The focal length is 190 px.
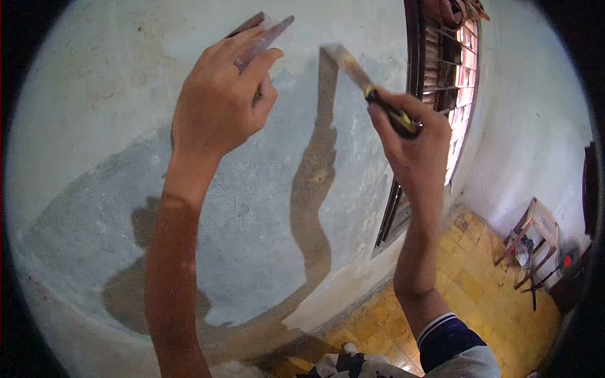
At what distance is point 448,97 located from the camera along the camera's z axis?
20.84 inches

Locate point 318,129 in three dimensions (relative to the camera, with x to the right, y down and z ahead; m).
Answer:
(0.023, -0.090, 0.277)

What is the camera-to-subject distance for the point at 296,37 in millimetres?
181

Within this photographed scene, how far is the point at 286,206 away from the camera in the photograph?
1.077 ft

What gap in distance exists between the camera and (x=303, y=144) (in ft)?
0.91

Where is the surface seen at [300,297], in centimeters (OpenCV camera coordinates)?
(-0.7, 38.0, 61.4)

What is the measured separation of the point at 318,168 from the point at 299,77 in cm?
15.3

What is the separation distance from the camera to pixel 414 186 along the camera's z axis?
16.8cm

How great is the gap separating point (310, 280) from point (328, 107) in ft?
1.65

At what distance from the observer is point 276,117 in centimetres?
23.3

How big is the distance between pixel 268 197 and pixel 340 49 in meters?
0.24

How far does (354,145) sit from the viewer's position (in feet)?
1.12

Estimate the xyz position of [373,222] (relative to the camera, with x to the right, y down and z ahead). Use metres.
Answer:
(0.220, 0.101, 0.574)

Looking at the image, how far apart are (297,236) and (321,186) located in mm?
120

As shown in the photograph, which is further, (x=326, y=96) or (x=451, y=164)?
(x=451, y=164)

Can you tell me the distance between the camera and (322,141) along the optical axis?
295mm

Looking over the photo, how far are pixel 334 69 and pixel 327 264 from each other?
519 millimetres

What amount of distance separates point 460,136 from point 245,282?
47.37 inches

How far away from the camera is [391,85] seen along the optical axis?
30.4 centimetres
